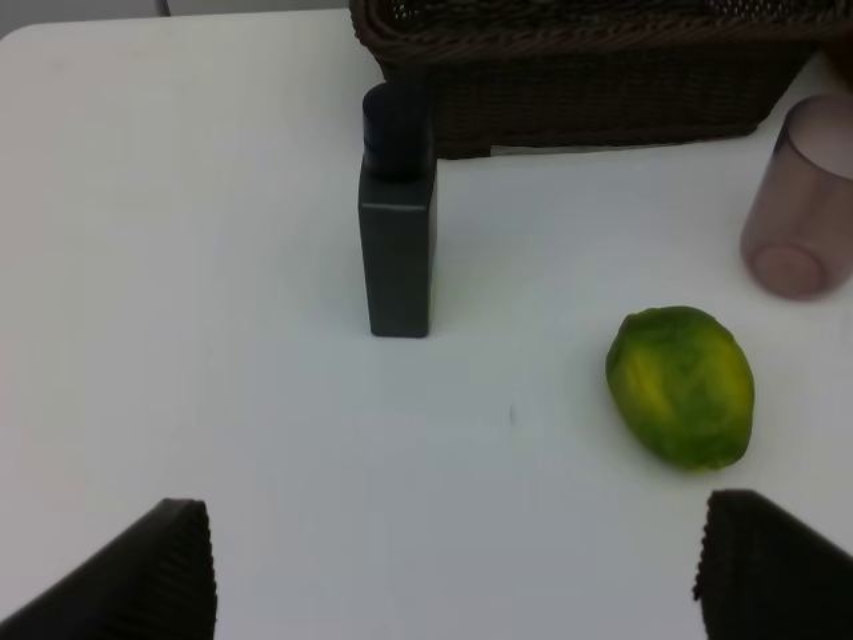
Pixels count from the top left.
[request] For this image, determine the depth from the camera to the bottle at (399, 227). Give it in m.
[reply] Close to 0.372m.
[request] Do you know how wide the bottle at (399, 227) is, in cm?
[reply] That'd be about 3.5cm.
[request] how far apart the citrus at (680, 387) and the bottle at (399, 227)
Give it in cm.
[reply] That's roughly 15.0cm.
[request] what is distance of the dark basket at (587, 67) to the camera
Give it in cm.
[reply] Looks like 48.1cm.
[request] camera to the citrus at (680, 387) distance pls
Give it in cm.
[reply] Its depth is about 37.9cm.
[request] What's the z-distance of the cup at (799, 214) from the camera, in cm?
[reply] Roughly 42.3cm.
